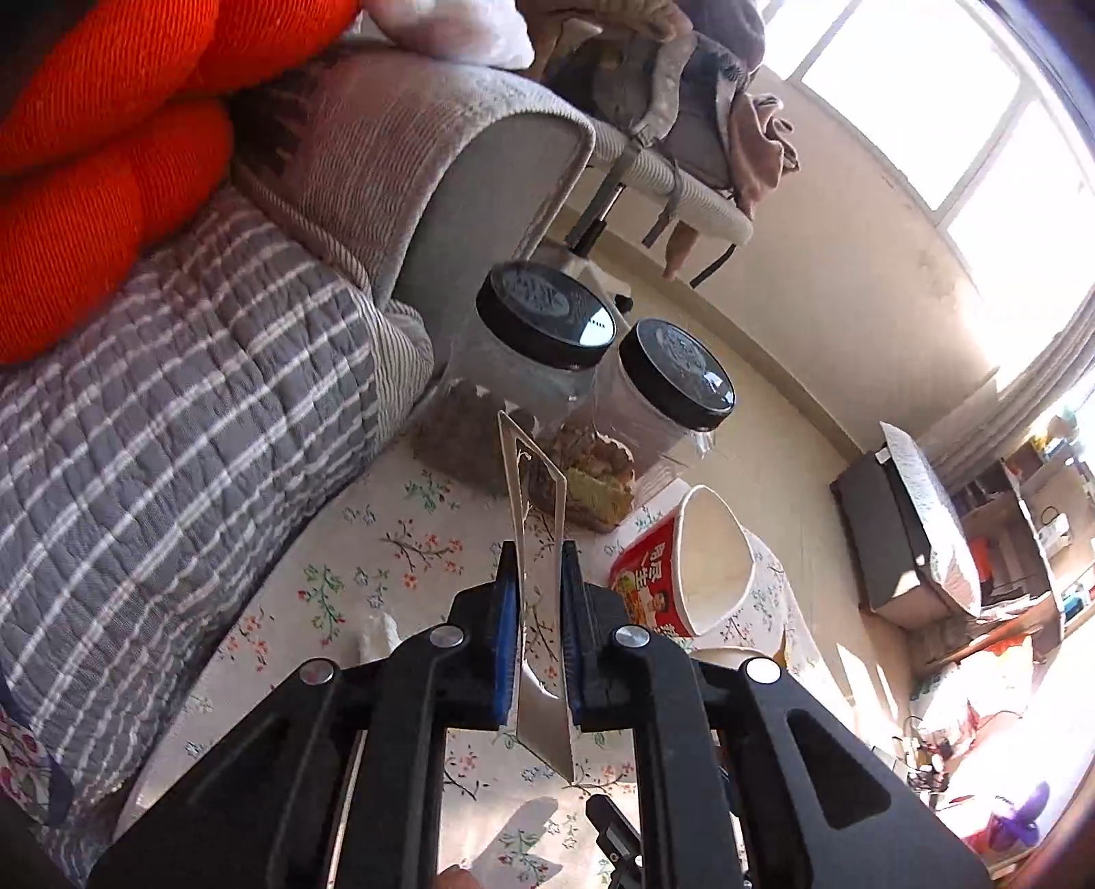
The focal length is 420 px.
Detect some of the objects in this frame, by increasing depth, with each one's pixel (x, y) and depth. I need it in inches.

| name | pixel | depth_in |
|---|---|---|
| clear jar with black lid | [532, 345] | 9.2 |
| clear jar with black lid | [654, 407] | 10.2 |
| red paper cup | [686, 574] | 13.0 |

